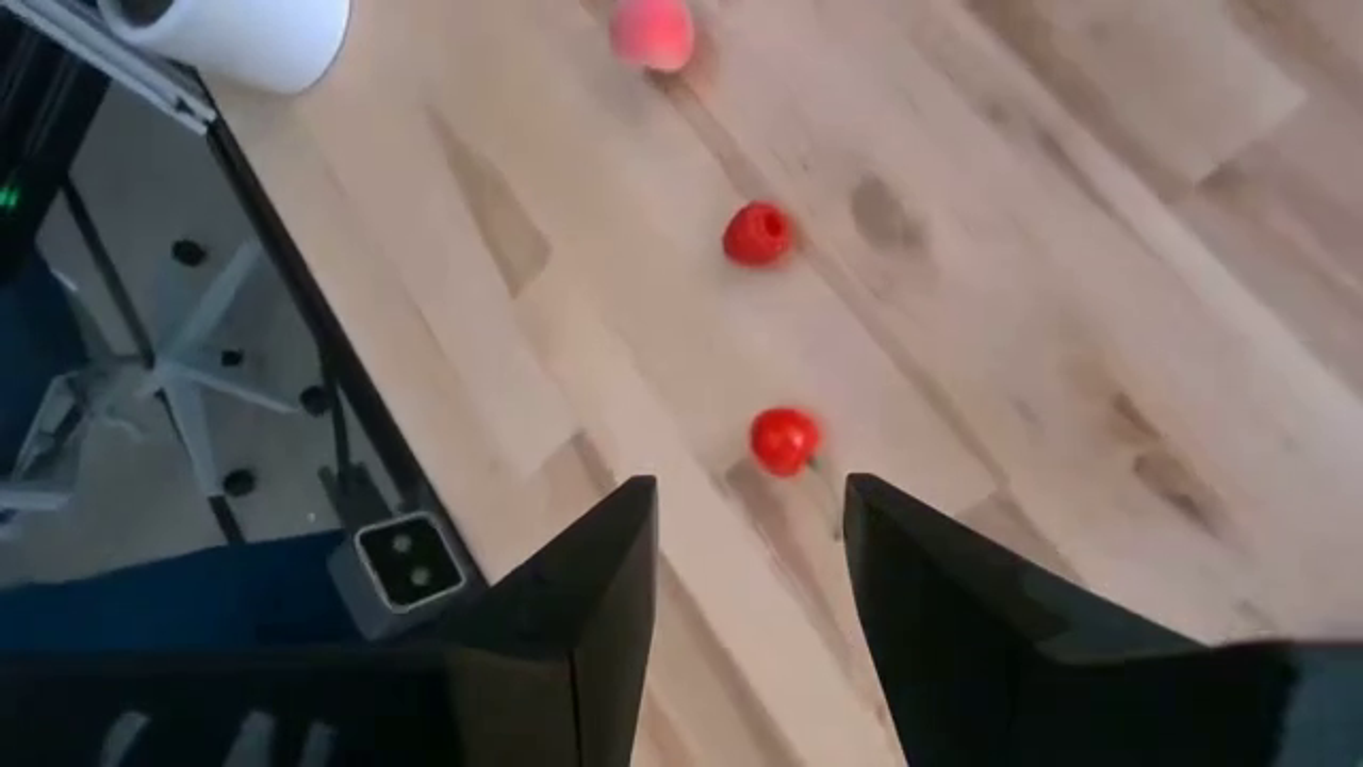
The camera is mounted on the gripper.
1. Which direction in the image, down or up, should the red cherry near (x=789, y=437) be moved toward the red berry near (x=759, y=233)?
up
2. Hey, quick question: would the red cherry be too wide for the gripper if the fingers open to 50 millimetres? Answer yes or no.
no
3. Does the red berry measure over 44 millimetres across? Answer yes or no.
no
